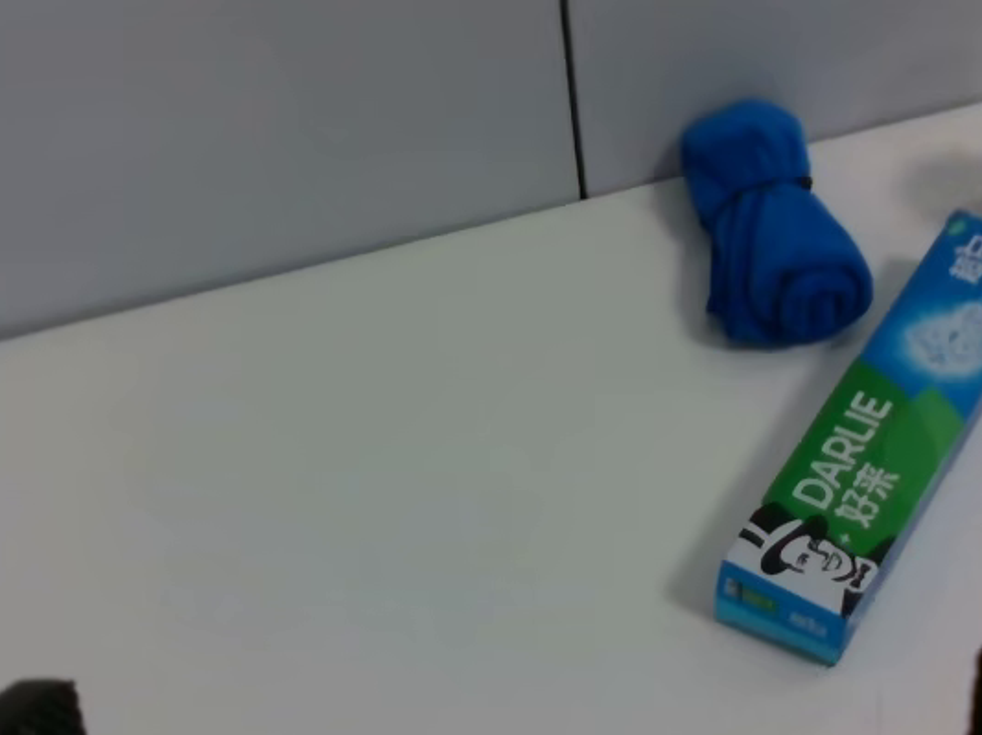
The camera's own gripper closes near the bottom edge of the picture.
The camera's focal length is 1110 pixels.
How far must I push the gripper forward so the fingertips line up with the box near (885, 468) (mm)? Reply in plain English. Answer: Counting only the direction the gripper points, the box near (885, 468) is ahead of the jaw tips by 334 mm.
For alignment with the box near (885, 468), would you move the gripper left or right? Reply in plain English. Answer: With the gripper as reference, the box near (885, 468) sits to the right.
